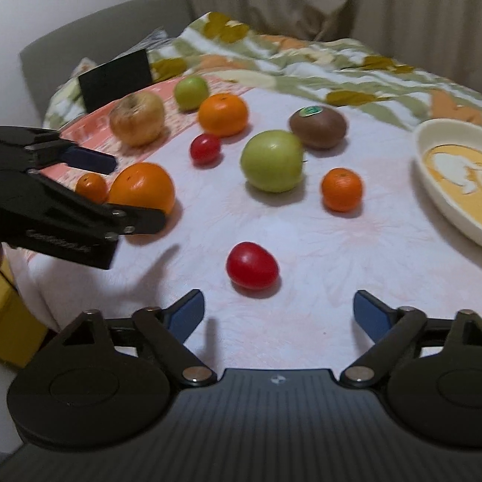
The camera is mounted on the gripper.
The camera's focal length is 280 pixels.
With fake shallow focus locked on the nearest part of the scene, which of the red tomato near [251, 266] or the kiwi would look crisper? the red tomato
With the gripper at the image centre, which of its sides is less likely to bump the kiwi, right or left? left
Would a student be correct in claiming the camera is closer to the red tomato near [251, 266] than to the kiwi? yes
